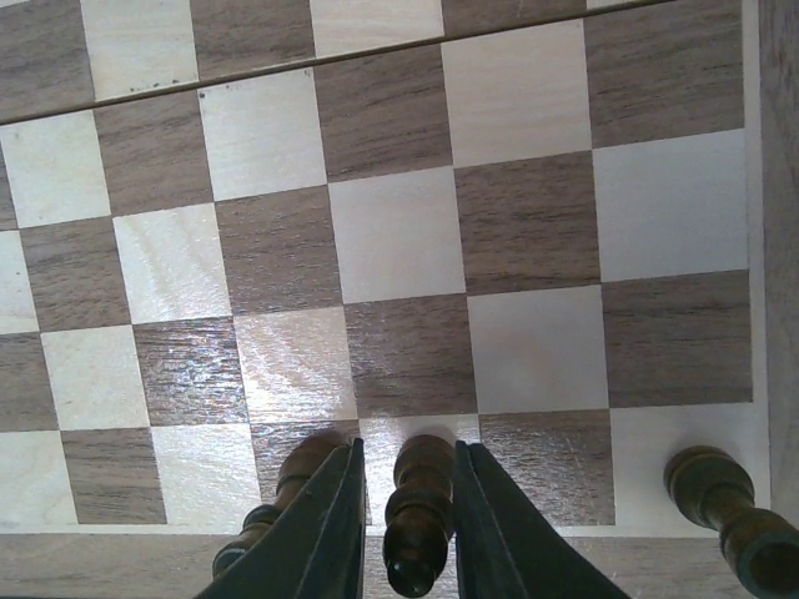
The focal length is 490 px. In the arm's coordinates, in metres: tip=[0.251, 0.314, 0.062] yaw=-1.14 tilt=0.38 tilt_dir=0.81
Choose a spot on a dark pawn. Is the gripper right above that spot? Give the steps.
Dark pawn: at (420, 504)
Spot straight below the gripper: (424, 422)
Gap right in the image ~ 0.002 m
Gap up in the image ~ -0.008 m
Image right, in the arm's axes = (cos(yaw), sin(yaw)) = (cos(-1.14), sin(-1.14)) = (0.418, -0.909)
Image up, in the arm's axes = (-sin(yaw), cos(yaw)) = (0.909, 0.418)
Move = gap right * image right + gap up * image up = 0.002 * (0.418, -0.909) + (-0.008) * (0.909, 0.418) = (-0.006, -0.005) m
Goal = tip + move = (0.251, 0.314) + (-0.006, -0.005) = (0.245, 0.309) m
Distance to move = sqrt((-0.006)**2 + (-0.005)**2) = 0.008 m
Lined up (within 0.02 m)? 0.008 < 0.02, so yes
